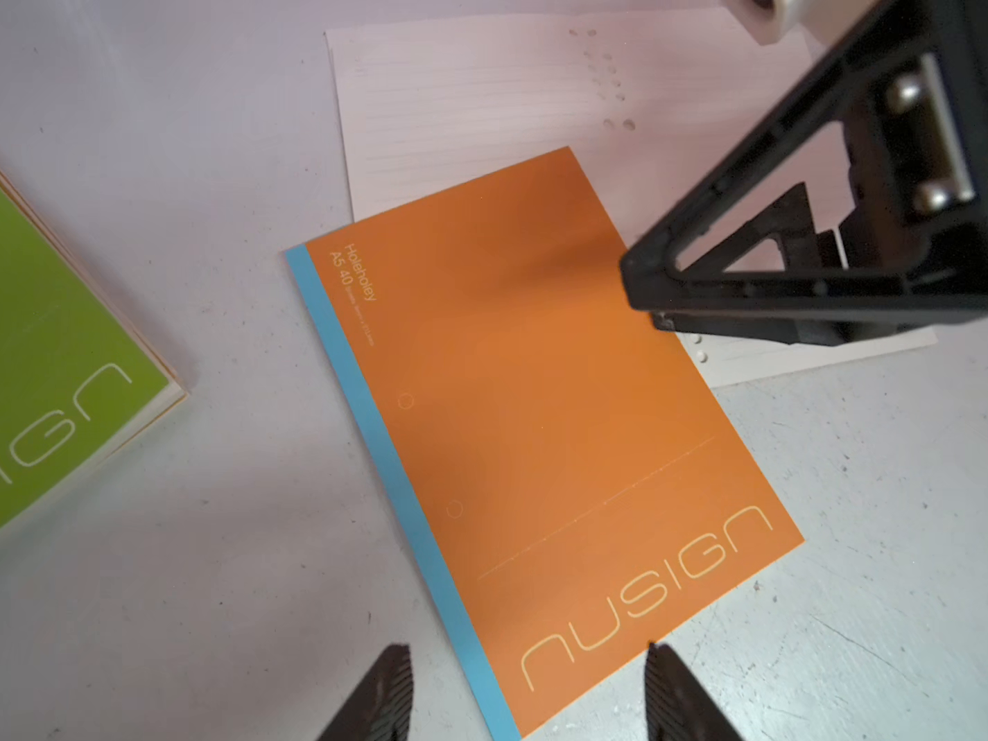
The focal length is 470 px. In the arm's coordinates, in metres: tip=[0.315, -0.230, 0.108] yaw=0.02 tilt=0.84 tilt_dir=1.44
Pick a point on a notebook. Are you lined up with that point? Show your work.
Notebook: pixel (588, 507)
Spot straight below the gripper: (487, 636)
Error right in the picture ≈ 0.043 m
Error up in the picture ≈ 0.047 m
Picture right, in the arm's axes = (cos(yaw), sin(yaw)) = (cos(0.02), sin(0.02)) = (1.000, 0.020)
Picture up, in the arm's axes = (-sin(yaw), cos(yaw)) = (-0.020, 1.000)
Move = error right * picture right + error up * picture up = 0.043 * (1.000, 0.020) + 0.047 * (-0.020, 1.000) = (0.042, 0.048) m
New position = tip + move = (0.315, -0.230) + (0.042, 0.048) = (0.357, -0.182) m
Length of the move = sqrt(0.042^2 + 0.048^2) = 0.064 m
Lined up (within 0.02 m)? 0.064 >= 0.02, so no
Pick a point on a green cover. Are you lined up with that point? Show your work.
Green cover: pixel (5, 376)
Spot straight below the gripper: (487, 636)
Error right in the picture ≈ -0.176 m
Error up in the picture ≈ 0.085 m
Picture right, in the arm's axes = (cos(yaw), sin(yaw)) = (cos(0.02), sin(0.02)) = (1.000, 0.020)
Picture up, in the arm's axes = (-sin(yaw), cos(yaw)) = (-0.020, 1.000)
Move = error right * picture right + error up * picture up = -0.176 * (1.000, 0.020) + 0.085 * (-0.020, 1.000) = (-0.178, 0.081) m
New position = tip + move = (0.315, -0.230) + (-0.178, 0.081) = (0.137, -0.149) m
Length of the move = sqrt((-0.178)^2 + 0.081^2) = 0.196 m
Lined up (within 0.02 m)? 0.196 >= 0.02, so no
